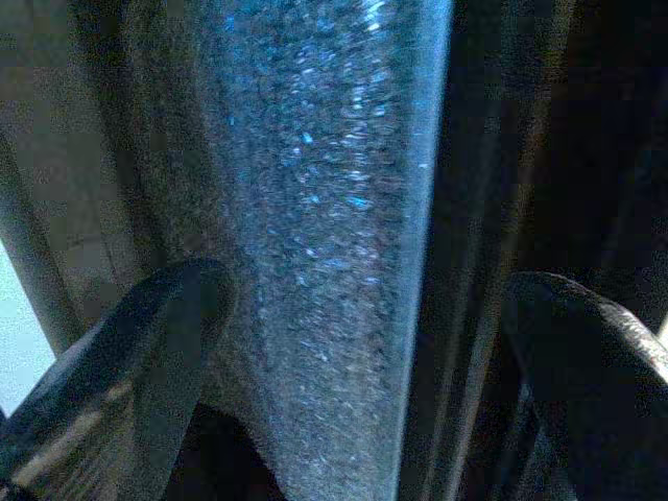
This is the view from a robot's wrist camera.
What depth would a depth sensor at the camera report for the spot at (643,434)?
Seen from the camera, the spot at (643,434) lies at a depth of 61mm.
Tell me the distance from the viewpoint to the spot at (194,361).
In this image, the depth of the spot at (194,361) is roughly 82mm.
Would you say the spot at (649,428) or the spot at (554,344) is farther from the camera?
Measured from the camera, the farther of the spot at (649,428) and the spot at (554,344) is the spot at (554,344).
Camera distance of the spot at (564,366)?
The camera's distance to the spot at (564,366) comes out to 78mm.
